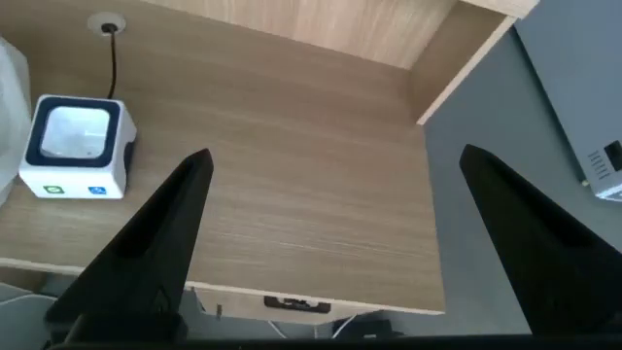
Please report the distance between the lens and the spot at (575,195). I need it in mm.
1720 mm

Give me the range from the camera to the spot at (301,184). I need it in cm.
51.6 cm

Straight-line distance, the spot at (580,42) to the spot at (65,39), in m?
2.280 m

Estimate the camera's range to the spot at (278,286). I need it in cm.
43.0 cm

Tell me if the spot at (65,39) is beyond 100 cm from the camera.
nope

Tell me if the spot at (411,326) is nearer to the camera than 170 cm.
yep

